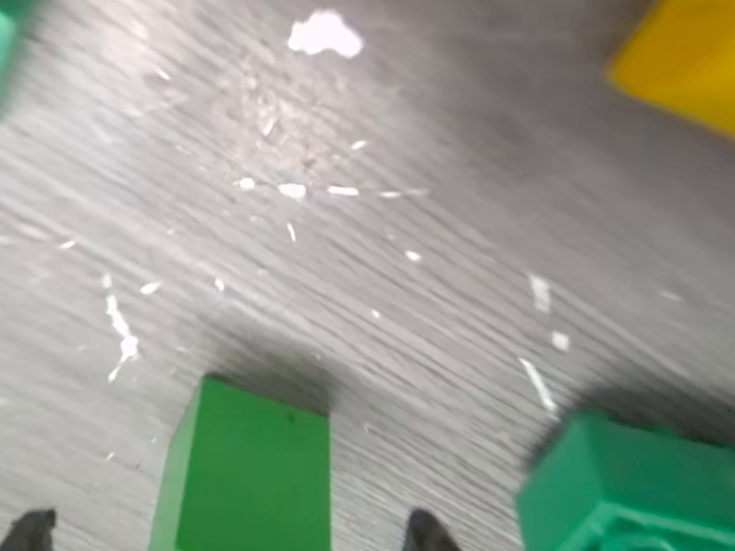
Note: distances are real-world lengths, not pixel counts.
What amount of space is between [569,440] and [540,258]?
0.04 metres

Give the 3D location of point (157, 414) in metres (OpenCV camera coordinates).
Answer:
(-0.054, 0.032, 0.165)

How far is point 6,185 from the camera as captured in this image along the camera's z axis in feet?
0.39

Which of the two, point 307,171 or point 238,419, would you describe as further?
point 238,419

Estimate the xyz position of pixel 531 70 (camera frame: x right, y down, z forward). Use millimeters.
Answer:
(25, -31, 109)

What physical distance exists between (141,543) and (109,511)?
1.8cm

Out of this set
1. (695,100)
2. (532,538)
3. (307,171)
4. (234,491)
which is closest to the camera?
(695,100)

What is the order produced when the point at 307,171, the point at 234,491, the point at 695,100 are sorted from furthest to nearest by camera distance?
1. the point at 234,491
2. the point at 307,171
3. the point at 695,100

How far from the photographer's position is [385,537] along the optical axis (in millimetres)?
203

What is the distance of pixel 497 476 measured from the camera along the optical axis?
18.1 centimetres

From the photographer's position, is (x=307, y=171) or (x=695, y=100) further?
(x=307, y=171)

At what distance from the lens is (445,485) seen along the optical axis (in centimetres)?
18.4

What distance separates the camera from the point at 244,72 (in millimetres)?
106

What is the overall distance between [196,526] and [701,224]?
0.354 ft

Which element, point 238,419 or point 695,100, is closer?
point 695,100

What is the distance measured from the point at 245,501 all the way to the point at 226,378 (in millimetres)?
27

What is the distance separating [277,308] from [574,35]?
0.08 meters

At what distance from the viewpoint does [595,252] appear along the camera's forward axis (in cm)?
13.5

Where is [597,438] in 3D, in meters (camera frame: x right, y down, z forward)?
(0.045, 0.030, 0.152)

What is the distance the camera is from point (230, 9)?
9.9cm

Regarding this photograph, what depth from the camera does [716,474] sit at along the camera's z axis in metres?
0.16

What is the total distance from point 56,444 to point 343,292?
3.68 inches

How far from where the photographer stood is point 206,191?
122 millimetres
